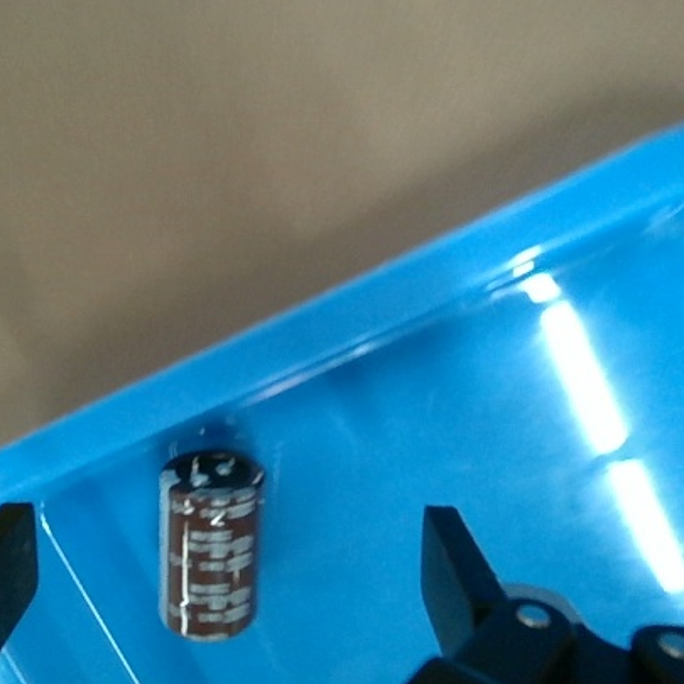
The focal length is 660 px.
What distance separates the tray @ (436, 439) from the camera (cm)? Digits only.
19.0
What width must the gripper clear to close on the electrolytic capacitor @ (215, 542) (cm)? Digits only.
2.8
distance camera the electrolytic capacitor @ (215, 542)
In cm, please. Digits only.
18.2
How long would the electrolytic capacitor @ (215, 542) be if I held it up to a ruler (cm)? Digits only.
5.5
